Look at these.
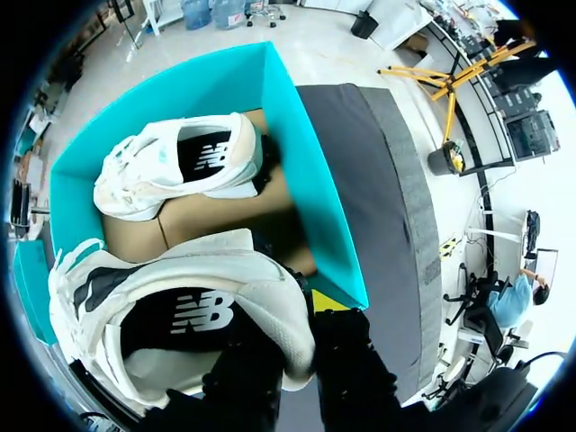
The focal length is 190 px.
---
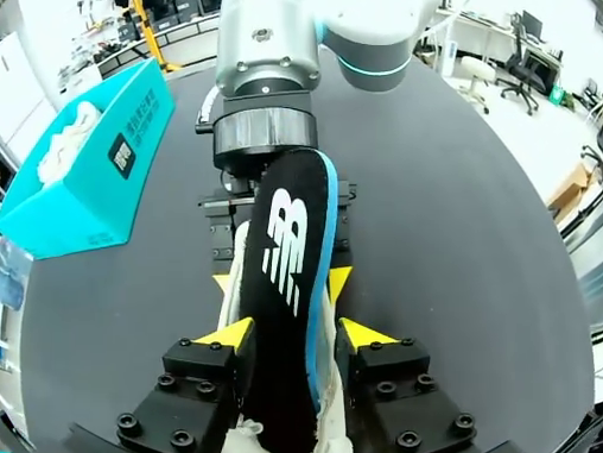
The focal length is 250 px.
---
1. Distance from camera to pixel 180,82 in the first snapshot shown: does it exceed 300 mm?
No
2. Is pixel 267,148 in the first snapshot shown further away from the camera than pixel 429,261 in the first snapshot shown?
No
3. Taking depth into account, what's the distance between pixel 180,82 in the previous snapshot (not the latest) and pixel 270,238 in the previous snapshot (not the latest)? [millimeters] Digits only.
244
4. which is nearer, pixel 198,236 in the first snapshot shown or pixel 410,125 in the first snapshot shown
pixel 198,236 in the first snapshot shown
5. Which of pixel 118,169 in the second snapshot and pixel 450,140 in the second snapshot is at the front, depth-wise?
pixel 118,169 in the second snapshot
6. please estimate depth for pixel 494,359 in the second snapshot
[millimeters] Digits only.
182
